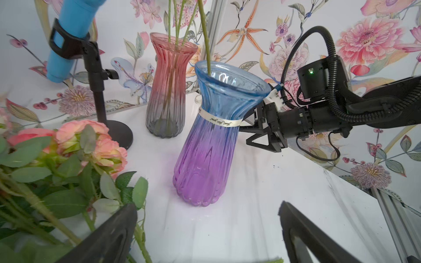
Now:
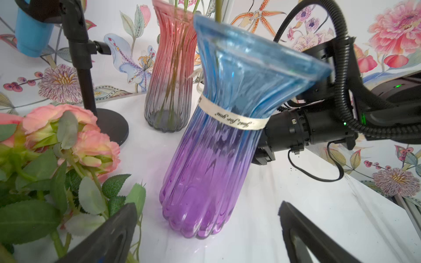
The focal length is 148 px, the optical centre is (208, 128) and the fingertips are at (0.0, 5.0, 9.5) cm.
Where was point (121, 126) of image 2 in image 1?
[127, 134]
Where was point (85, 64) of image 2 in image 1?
[99, 88]
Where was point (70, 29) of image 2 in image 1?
[90, 64]
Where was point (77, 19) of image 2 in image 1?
[95, 56]
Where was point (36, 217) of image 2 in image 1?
[71, 201]
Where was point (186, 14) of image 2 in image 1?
[176, 46]
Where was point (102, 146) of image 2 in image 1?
[113, 150]
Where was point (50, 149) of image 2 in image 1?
[74, 154]
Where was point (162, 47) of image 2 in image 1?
[159, 69]
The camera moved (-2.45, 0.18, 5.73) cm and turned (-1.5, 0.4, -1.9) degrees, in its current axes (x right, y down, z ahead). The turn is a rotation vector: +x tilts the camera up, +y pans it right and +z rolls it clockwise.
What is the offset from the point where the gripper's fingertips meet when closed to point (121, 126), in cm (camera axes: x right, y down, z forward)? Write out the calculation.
Match in image 1: (127, 134)
Lens distortion: small
With the camera's turn undone = (127, 134) rotated by (1.5, -0.4, 1.9) degrees = (126, 127)
Shift in x = 126 - 121 = 5 px, too small to triangulate
Depth: about 28.7 cm
Right of the camera = (x - centre x) * depth / focal length = (121 - 208) * 28.7 / 148 = -16.9 cm
Down from the camera = (y - centre y) * depth / focal length = (126 - 128) * 28.7 / 148 = -0.4 cm
From the fingertips = (right, down, depth) - fingertips = (-16.9, -0.4, 28.7) - (0.0, 5.0, 9.5) = (-16.9, -5.4, 19.2) cm
Is that point where the fingertips would close? no
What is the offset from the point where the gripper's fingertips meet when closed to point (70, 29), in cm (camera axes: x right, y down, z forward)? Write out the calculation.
Match in image 1: (90, 64)
Lens distortion: small
With the camera's turn undone = (90, 64) rotated by (1.5, -0.4, 1.9) degrees = (89, 55)
Shift in y = 55 - 29 = 26 px
Pixels from centre = 55 - 128 = -73 px
Depth = (focal length * move down - pixels from centre * move ahead) / shift = (148 * 0.18 - (-73) * 5.73) / 26 = (26.64 - (-418.29)) / 26 = 444.93 / 26 = 17.1 cm
Right of the camera: about -16.0 cm
Down from the camera: about -10.7 cm
From the fingertips = (right, down, depth) - fingertips = (-16.0, -10.7, 17.1) - (0.0, 5.0, 9.5) = (-16.0, -15.7, 7.6) cm
Is that point where the fingertips would close? no
